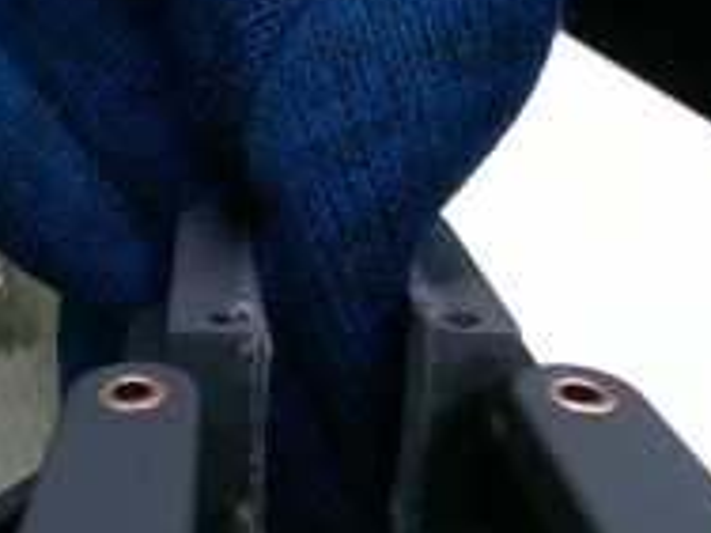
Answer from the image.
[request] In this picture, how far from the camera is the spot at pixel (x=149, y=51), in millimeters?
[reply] 99 millimeters
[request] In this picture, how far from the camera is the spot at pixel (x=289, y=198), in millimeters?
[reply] 87 millimeters
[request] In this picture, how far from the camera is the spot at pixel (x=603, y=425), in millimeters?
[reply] 74 millimeters
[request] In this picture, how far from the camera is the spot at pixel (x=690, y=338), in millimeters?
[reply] 522 millimeters
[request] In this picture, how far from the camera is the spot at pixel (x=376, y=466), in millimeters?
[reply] 95 millimeters
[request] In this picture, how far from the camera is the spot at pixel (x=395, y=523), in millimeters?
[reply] 94 millimeters
